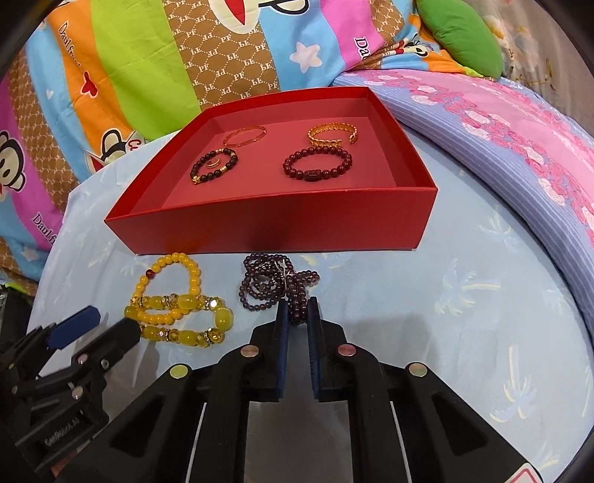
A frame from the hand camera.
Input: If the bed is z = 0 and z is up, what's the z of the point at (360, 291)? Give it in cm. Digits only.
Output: 0.0
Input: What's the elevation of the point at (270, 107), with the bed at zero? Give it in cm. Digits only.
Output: 2.7
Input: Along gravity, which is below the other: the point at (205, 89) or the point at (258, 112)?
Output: point at (258, 112)
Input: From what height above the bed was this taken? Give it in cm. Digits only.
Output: 12.1
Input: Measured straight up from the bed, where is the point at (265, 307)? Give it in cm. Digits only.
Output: 0.0
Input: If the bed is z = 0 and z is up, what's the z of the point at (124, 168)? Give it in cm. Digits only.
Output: 1.5
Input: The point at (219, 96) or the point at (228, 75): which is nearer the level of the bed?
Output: point at (219, 96)
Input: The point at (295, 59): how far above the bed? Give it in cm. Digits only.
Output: 8.5
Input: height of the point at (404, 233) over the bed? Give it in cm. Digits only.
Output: 1.8
